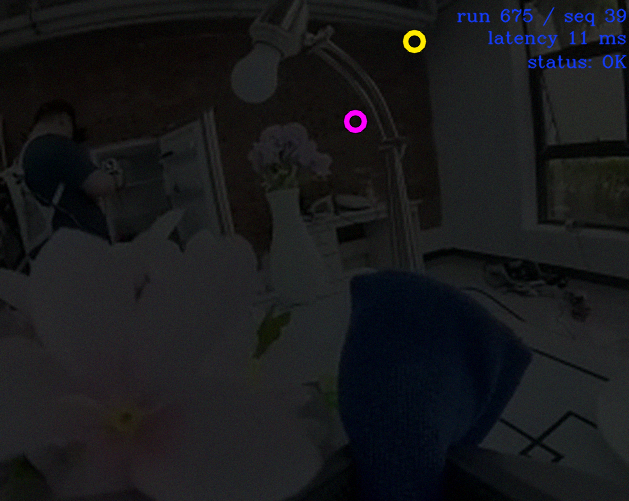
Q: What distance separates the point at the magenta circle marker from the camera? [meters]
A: 3.28 meters
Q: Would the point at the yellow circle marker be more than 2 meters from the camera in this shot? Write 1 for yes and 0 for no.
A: 1
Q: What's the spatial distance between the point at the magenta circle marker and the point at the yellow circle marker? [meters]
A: 1.20 meters
